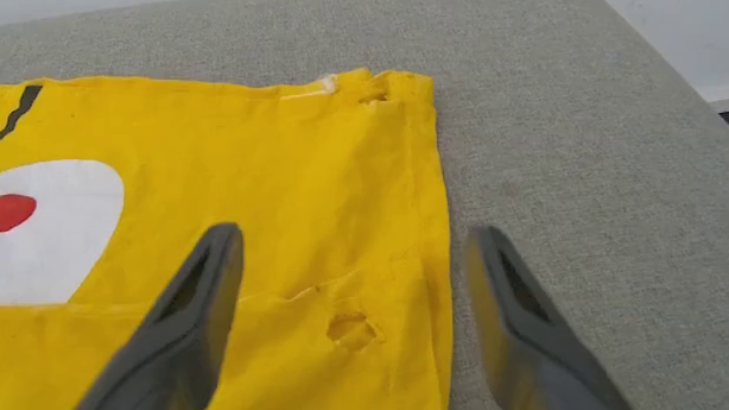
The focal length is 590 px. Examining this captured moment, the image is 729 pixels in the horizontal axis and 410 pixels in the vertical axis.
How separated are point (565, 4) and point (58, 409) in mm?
371

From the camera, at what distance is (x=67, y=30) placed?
380 millimetres

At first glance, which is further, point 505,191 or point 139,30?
point 139,30

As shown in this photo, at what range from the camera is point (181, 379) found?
0.079 metres

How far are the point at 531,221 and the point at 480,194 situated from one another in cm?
2.5

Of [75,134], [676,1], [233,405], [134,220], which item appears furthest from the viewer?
[676,1]

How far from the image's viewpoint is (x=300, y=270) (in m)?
0.228

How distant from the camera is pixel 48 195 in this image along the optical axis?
257 millimetres

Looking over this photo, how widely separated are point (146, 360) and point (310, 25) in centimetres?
31.7

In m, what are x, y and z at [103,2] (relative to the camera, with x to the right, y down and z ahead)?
(-0.235, -0.181, 0.510)

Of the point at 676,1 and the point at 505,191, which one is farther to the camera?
the point at 676,1

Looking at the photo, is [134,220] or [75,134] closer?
[134,220]

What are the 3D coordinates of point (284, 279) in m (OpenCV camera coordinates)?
(-0.031, 0.028, 0.225)

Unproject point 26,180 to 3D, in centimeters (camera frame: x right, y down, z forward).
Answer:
(-15.4, -1.1, 26.3)

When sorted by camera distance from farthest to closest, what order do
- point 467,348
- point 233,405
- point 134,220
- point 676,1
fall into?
point 676,1
point 134,220
point 467,348
point 233,405

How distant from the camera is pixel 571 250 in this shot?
0.804 feet

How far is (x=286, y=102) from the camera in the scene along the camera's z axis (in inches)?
11.36

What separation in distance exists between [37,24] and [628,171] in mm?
385

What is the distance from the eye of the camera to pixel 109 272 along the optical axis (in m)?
0.229

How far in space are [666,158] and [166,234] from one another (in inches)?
9.35

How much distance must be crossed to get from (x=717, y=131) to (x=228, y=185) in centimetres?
25.5

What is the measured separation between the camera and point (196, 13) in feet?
1.270

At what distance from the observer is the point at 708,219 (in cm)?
26.2
